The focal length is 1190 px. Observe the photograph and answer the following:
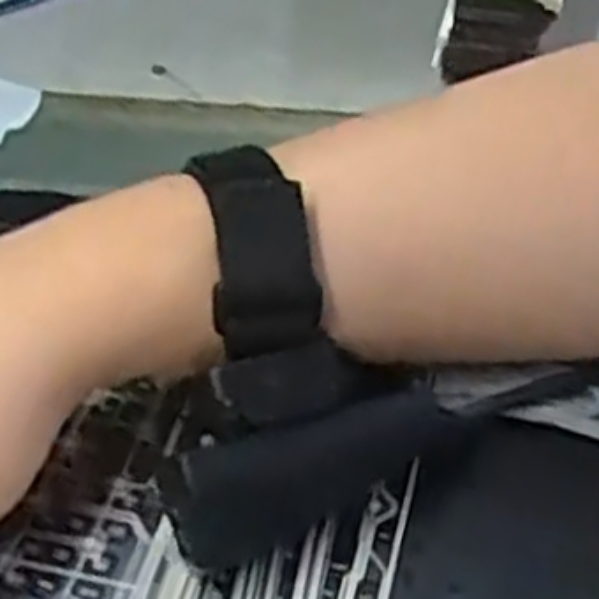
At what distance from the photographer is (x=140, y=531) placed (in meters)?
0.32

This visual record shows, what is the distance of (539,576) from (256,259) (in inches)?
4.30

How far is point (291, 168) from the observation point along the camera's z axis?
317mm

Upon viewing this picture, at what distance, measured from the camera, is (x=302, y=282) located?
290 millimetres

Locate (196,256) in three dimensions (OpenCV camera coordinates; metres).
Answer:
(-0.025, -0.011, 0.295)

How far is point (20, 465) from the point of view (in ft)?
0.94

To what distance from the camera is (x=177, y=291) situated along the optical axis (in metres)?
0.29

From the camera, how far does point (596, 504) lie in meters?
0.32

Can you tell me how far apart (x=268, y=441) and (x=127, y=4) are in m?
0.29

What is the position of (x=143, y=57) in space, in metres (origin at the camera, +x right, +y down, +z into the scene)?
(-0.066, -0.103, 0.503)

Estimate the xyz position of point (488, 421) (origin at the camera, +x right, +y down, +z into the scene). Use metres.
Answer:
(0.053, 0.034, 0.335)

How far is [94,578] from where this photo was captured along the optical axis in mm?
313

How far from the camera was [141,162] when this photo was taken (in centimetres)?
44.7

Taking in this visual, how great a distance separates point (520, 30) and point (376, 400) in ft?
0.59

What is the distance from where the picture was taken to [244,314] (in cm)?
29.2
